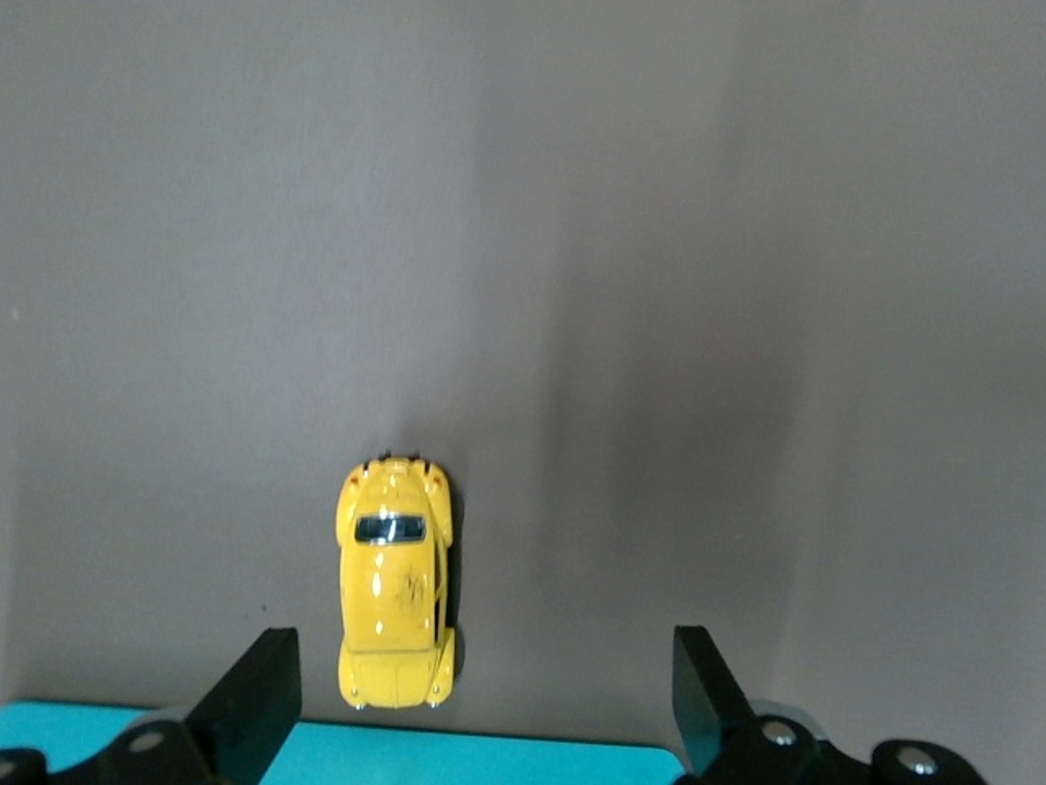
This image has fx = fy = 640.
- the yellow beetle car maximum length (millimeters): 100
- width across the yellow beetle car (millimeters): 43
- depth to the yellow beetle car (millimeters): 233
